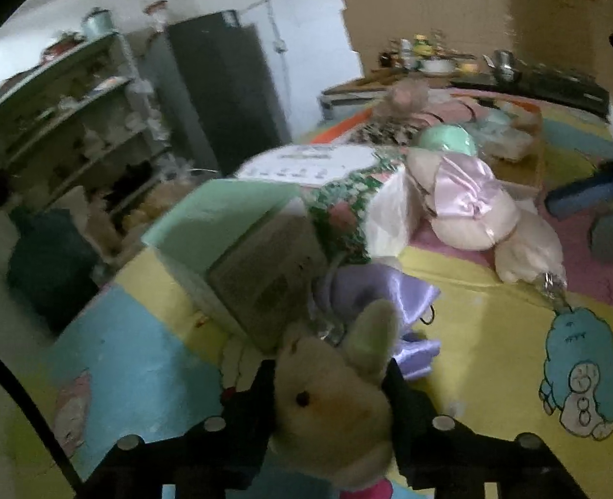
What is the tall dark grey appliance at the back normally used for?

keeping food cold

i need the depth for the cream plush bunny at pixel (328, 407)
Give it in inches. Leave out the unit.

3.0

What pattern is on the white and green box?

pink flowers with green leaves

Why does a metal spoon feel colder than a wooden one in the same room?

Metal conducts heat away from your hand faster than wood does.

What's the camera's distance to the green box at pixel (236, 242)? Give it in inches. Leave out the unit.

4.9

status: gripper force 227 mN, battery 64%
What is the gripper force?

The gripper force is 227 mN.

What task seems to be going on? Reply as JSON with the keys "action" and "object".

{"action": "gripping", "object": "plush bunny"}

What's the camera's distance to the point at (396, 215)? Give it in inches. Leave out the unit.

6.3

